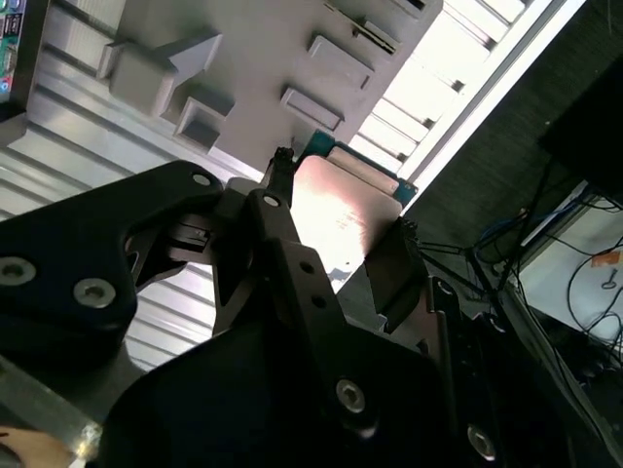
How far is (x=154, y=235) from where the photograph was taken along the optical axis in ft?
0.301

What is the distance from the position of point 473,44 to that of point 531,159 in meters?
1.115

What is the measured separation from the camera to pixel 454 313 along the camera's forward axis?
10.5cm

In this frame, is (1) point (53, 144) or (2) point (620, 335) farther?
(2) point (620, 335)

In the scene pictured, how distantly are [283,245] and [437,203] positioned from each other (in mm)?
1356

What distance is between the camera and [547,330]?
156.8 centimetres

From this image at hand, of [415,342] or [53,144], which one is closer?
[415,342]

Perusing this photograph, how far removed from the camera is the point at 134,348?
0.538m

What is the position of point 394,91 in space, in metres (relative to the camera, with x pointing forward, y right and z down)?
(0.344, 0.076, -0.126)

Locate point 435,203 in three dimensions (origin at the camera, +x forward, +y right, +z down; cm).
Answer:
(136.2, 44.3, -10.2)

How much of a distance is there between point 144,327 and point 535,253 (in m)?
1.245

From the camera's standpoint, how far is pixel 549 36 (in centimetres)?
31.7

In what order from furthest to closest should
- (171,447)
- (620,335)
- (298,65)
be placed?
(620,335) > (298,65) > (171,447)

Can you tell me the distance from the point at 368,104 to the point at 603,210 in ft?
3.936

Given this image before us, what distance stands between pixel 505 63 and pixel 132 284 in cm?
36.3

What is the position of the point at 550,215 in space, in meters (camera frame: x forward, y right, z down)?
(1.077, 0.677, -0.046)

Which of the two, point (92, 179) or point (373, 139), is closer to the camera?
point (373, 139)

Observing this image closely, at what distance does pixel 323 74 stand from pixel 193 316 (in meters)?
0.339

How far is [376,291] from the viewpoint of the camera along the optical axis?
0.143 metres

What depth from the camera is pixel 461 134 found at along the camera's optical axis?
36.2 centimetres

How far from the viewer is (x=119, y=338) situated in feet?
0.208

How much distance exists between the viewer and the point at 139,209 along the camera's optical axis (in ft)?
0.279

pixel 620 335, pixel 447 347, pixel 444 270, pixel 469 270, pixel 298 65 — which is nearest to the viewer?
pixel 447 347
